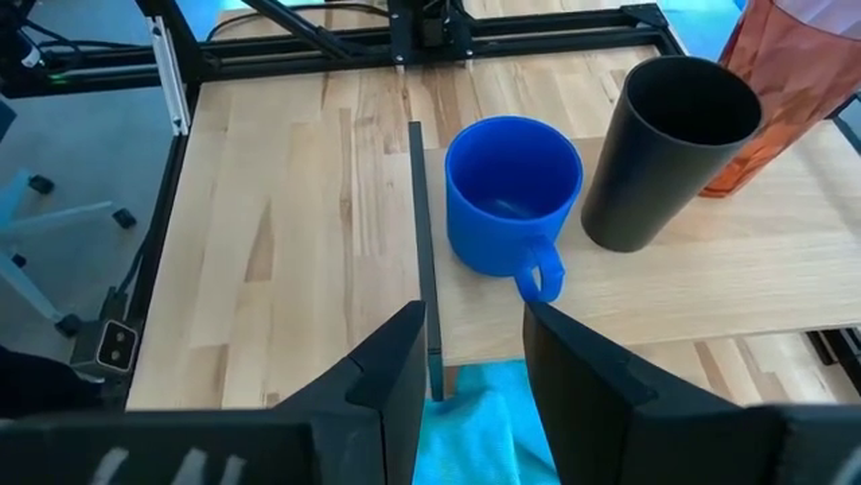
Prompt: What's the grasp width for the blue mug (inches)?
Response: 2.9 in.

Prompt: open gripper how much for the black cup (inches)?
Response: 2.9 in.

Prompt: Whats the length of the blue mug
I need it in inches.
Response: 4.4 in.

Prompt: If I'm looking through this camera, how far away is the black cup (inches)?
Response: 11.1 in.

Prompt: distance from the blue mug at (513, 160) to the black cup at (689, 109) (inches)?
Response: 4.6 in.

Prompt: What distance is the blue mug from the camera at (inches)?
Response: 12.6 in.

